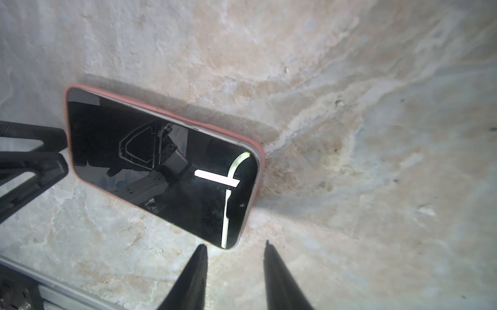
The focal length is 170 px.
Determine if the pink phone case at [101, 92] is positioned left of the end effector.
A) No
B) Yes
B)
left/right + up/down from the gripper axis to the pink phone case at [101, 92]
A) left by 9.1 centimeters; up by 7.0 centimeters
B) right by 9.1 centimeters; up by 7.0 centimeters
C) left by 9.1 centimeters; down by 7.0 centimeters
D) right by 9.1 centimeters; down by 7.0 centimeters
A)
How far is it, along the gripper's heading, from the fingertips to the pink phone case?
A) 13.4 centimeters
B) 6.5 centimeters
B)
